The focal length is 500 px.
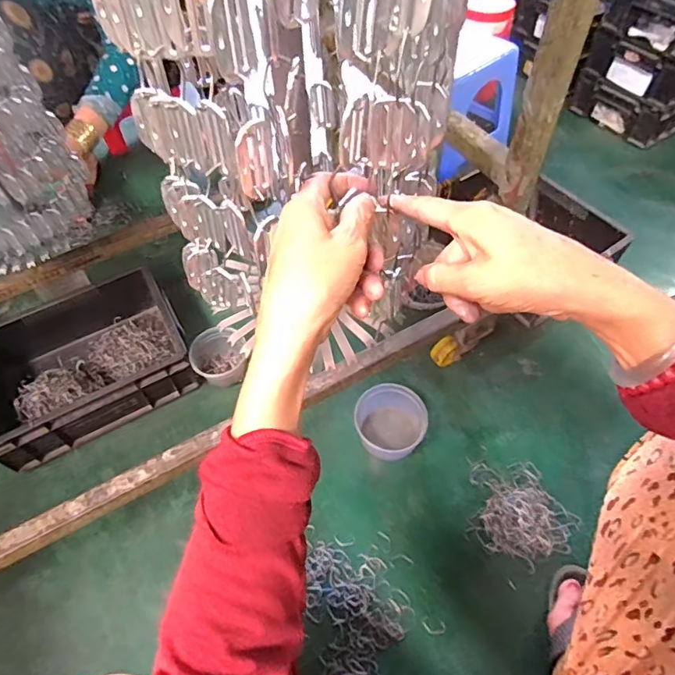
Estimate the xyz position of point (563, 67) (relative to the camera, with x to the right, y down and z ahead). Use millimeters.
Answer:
(216, -259, 469)

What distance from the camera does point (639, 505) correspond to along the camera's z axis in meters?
0.450

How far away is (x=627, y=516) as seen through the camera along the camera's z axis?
0.454 metres

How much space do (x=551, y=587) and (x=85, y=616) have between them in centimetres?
66.6

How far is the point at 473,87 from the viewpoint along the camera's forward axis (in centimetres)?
111.9

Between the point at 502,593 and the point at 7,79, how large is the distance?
943mm

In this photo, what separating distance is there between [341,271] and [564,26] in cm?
35.3

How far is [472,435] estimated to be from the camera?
2.754 ft

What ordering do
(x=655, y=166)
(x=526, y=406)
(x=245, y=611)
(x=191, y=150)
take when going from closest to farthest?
(x=245, y=611), (x=191, y=150), (x=526, y=406), (x=655, y=166)

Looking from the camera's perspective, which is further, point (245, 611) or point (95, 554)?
point (95, 554)

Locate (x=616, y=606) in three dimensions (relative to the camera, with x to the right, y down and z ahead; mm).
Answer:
(240, 231, 446)

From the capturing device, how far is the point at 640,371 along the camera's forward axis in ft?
0.936

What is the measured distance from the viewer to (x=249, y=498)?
272 millimetres

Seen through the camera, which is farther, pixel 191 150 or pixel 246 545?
pixel 191 150

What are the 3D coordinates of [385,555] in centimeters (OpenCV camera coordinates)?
(7.0, 31.6, 73.9)

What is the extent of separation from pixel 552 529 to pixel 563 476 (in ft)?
0.291

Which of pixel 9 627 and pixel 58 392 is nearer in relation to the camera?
pixel 9 627

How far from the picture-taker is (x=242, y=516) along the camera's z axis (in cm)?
27.3

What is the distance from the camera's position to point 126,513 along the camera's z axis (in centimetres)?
79.0

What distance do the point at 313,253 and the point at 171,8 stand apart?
13.8 centimetres

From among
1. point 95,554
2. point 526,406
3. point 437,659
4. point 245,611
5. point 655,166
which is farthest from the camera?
point 655,166

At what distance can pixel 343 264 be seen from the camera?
0.283m

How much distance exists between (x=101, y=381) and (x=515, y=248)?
813mm
